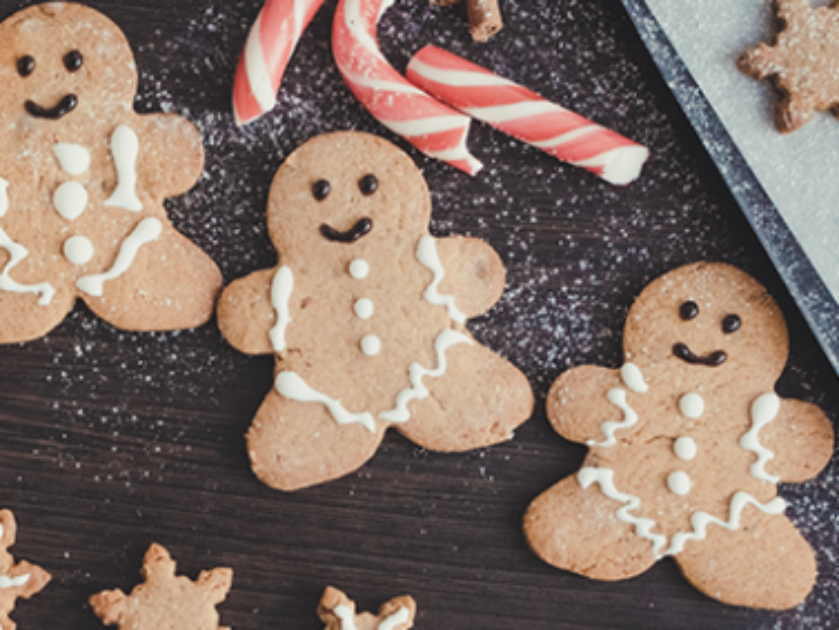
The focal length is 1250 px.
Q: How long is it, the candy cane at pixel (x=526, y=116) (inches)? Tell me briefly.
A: My estimate is 2.7 inches.
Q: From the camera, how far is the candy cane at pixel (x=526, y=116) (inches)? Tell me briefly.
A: About 13.4 inches from the camera.
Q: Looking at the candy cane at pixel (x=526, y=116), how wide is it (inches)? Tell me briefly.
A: I'd put it at 0.5 inches.
